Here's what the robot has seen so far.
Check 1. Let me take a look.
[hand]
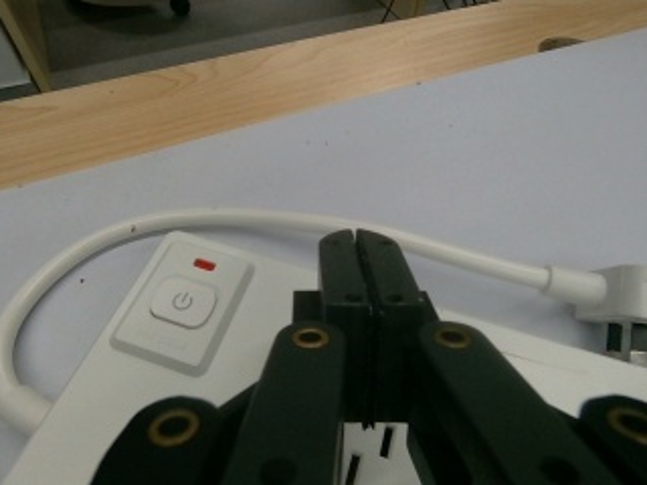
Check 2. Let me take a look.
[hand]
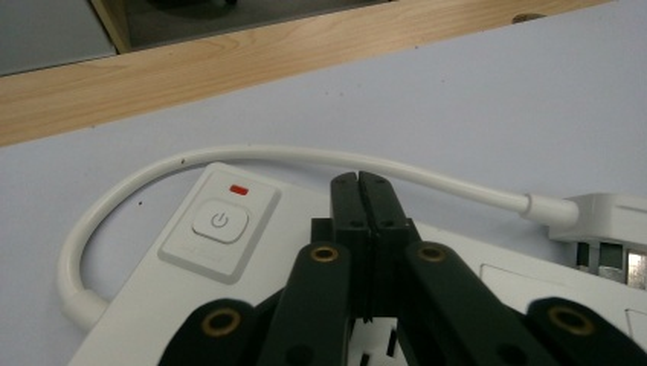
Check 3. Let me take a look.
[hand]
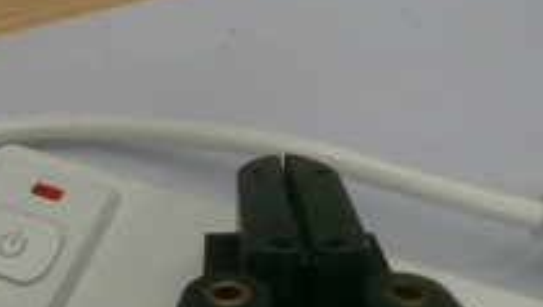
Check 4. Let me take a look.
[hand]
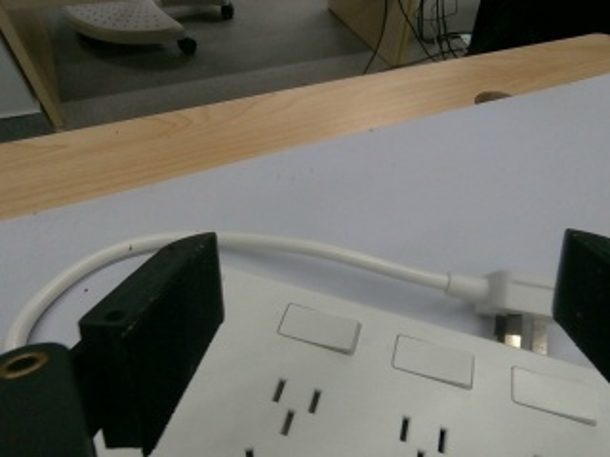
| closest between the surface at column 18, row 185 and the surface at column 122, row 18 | The surface at column 18, row 185. |
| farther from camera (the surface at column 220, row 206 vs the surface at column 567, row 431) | The surface at column 220, row 206. |
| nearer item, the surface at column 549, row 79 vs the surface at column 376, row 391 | The surface at column 376, row 391. |
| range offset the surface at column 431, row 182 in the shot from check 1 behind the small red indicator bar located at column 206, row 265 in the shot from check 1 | 6.4 centimeters. |
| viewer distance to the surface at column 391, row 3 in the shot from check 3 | 21.2 centimeters. |
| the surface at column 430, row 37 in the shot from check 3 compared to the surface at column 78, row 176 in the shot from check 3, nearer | The surface at column 78, row 176 in the shot from check 3. |
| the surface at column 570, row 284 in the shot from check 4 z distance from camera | 8.9 centimeters. |
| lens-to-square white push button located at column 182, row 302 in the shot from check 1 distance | 12.5 centimeters. |
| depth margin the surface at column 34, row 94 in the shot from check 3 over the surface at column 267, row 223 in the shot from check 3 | 8.4 centimeters. |
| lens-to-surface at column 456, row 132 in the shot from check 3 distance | 17.6 centimeters. |
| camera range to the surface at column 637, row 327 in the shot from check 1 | 13.8 centimeters. |
